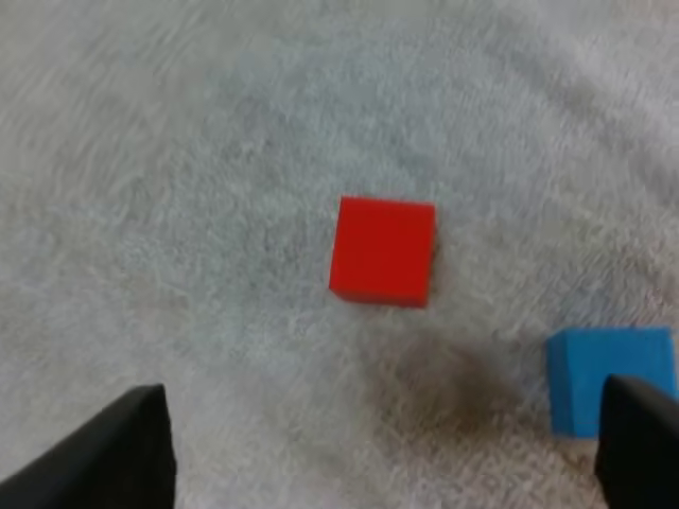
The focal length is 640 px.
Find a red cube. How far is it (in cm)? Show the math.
Position in the image: (385, 235)
Edge pixels: (335, 247), (431, 256)
Apparent span = √((431 - 335)² + (256 - 247)²) = 96 px
Real span ≈ 3.8 cm
Depth = focal length × real span / apparent span = 640 × 3.8 / 96 = 25.3 cm
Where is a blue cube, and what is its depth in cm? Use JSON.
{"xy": [584, 355], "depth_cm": 23.8}
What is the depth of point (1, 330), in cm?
29.3
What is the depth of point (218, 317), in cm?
28.8
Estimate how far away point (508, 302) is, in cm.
27.8
